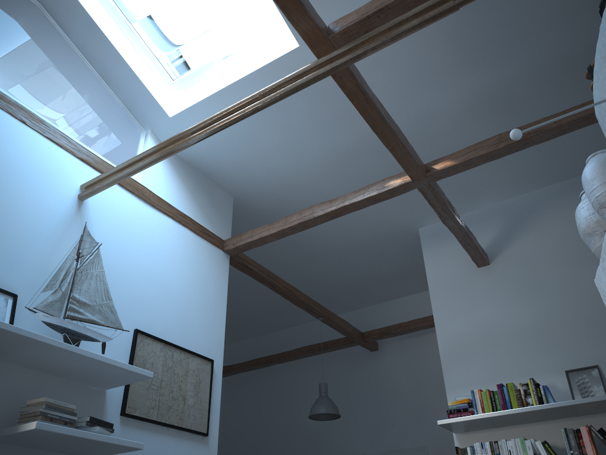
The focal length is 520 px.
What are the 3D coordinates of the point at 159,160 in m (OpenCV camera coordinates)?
(-1.00, -0.47, 3.64)

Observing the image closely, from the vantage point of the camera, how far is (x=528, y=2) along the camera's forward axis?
390cm

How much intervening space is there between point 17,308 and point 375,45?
2.71 metres

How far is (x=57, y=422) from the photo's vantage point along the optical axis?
2.97m

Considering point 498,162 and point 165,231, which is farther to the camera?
point 498,162

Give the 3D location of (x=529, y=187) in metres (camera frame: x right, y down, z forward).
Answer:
(2.51, -0.44, 5.82)

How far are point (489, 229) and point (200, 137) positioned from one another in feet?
12.4

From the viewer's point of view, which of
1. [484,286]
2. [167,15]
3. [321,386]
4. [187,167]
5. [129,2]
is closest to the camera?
[187,167]

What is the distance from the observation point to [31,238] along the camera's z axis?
3562 millimetres

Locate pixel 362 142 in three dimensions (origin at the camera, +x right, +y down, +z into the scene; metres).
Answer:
(0.58, -0.83, 5.15)

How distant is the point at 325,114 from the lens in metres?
4.81

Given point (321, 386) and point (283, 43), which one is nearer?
point (283, 43)

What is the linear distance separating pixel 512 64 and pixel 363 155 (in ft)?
5.25

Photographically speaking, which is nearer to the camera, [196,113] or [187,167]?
[196,113]

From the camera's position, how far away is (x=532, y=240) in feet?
18.4

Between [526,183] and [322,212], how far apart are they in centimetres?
247

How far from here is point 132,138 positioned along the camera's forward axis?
4.85m

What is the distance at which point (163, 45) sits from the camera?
25.1 feet

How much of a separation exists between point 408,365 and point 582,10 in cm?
516

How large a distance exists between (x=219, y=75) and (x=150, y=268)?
1826 millimetres

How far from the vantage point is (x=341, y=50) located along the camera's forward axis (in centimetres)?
303

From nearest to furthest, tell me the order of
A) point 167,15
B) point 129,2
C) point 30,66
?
point 30,66 → point 167,15 → point 129,2

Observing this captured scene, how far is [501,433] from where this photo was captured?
494cm
